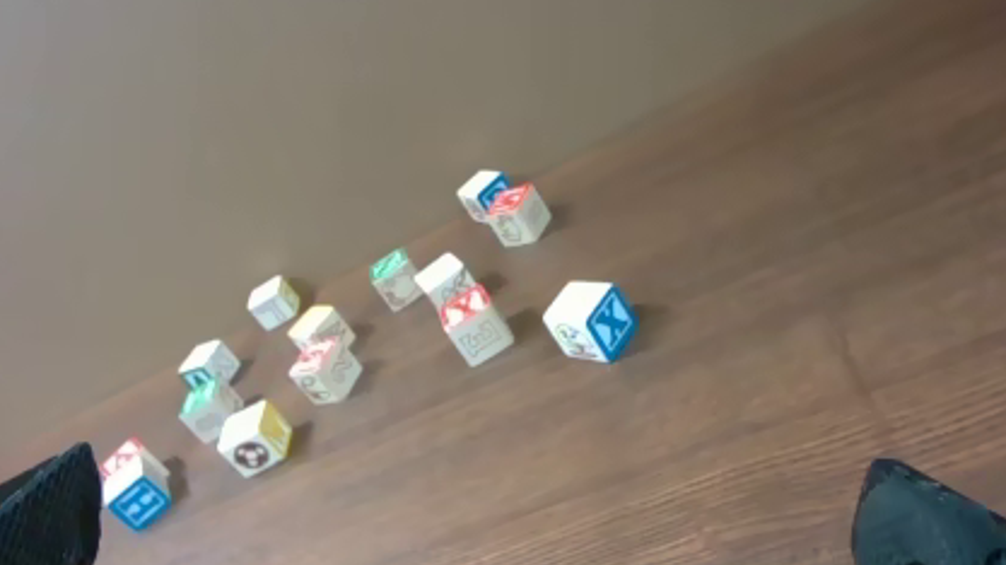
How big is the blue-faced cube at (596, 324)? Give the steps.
True size ≈ 4.4 cm
Opposite edges: (562, 289), (623, 351)
Apparent size = sqrt((623 - 562)^2 + (351 - 289)^2) = 87 px
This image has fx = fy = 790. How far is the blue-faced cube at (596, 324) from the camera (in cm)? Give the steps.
Distance = focal length * true size / apparent size = 790 * 4.4 / 87 = 40.0 cm
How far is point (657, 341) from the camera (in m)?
0.39
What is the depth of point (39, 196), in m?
0.65
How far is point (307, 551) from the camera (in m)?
0.40
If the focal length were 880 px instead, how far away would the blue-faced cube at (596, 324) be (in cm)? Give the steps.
Distance = focal length * true size / apparent size = 880 * 4.4 / 87 = 44.5 cm
